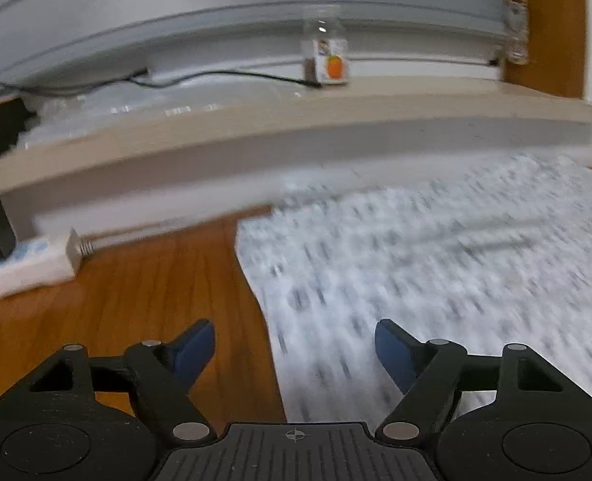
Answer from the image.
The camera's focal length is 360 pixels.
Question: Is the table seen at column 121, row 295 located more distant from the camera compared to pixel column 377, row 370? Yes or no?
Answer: yes

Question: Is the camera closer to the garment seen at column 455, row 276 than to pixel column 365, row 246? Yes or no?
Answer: yes

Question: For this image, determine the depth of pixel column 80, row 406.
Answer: 61 mm

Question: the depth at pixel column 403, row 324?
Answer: 187 mm

